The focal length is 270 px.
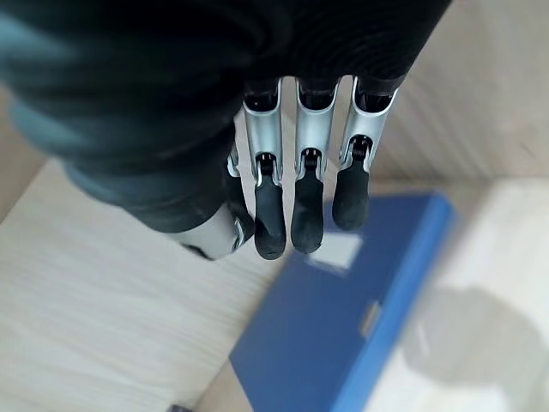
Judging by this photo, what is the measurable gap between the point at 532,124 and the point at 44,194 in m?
0.509

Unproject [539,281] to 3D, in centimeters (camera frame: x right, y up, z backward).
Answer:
(24.1, -5.5, -23.0)

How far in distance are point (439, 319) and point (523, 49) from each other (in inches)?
9.30

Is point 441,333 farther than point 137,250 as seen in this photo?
No

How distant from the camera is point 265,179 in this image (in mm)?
120

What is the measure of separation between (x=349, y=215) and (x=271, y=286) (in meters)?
0.377

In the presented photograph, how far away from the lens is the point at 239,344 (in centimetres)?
46.3

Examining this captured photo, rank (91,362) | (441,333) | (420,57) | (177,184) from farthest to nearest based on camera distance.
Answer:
1. (91,362)
2. (441,333)
3. (420,57)
4. (177,184)

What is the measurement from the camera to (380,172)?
0.395 metres

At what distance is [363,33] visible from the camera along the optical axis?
0.196 ft

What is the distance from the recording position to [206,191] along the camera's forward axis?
71mm

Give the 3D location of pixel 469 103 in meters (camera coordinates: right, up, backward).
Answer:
(0.179, 0.099, -0.231)

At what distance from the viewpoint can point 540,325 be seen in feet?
0.700

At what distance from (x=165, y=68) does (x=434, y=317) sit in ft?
1.076

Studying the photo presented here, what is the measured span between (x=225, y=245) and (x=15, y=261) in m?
0.392

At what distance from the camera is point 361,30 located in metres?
0.059

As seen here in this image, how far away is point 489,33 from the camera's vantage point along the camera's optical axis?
180 millimetres

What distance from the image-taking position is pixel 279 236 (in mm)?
118

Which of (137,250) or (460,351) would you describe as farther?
(137,250)

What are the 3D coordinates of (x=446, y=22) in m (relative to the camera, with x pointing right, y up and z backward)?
(0.133, 0.141, -0.191)

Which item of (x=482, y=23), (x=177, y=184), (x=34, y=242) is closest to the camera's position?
(x=177, y=184)

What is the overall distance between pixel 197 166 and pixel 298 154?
7.9 cm

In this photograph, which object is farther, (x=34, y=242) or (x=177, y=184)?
(x=34, y=242)
